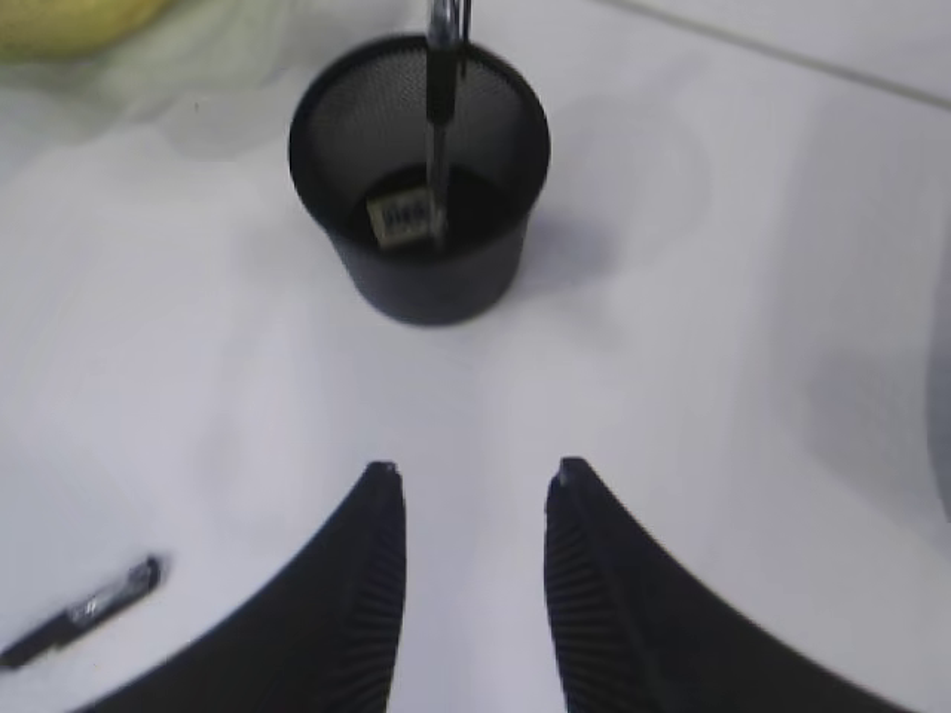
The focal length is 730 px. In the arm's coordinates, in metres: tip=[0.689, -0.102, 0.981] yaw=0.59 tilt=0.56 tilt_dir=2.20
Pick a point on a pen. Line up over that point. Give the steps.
Pen: pixel (78, 620)
Going straight down, the gripper lands at: (475, 446)
Gap right in the picture ≈ -0.159 m
Gap up in the picture ≈ -0.065 m
Picture right, in the arm's axes = (cos(yaw), sin(yaw)) = (cos(0.59), sin(0.59)) = (0.831, 0.556)
Picture up, in the arm's axes = (-sin(yaw), cos(yaw)) = (-0.556, 0.831)
Move = gap right × picture right + gap up × picture up = -0.159 × (0.831, 0.556) + (-0.065) × (-0.556, 0.831) = (-0.096, -0.142) m
Goal = tip + move = (0.689, -0.102) + (-0.096, -0.142) = (0.593, -0.244) m
Length of the move = √((-0.096)² + (-0.142)²) = 0.171 m
Lined up before the move (within 0.02 m)? 0.171 ≥ 0.02, so no
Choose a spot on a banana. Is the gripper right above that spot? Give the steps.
Banana: pixel (37, 28)
Going straight down, the gripper lands at: (475, 446)
Gap right in the picture ≈ -0.187 m
Gap up in the picture ≈ 0.182 m
Picture right, in the arm's axes = (cos(yaw), sin(yaw)) = (cos(0.59), sin(0.59)) = (0.831, 0.556)
Picture up, in the arm's axes = (-sin(yaw), cos(yaw)) = (-0.556, 0.831)
Move = gap right × picture right + gap up × picture up = -0.187 × (0.831, 0.556) + 0.182 × (-0.556, 0.831) = (-0.257, 0.047) m
Goal = tip + move = (0.689, -0.102) + (-0.257, 0.047) = (0.432, -0.055) m
Length of the move = √((-0.257)² + 0.047²) = 0.261 m
Lined up (within 0.02 m)? 0.261 ≥ 0.02, so no
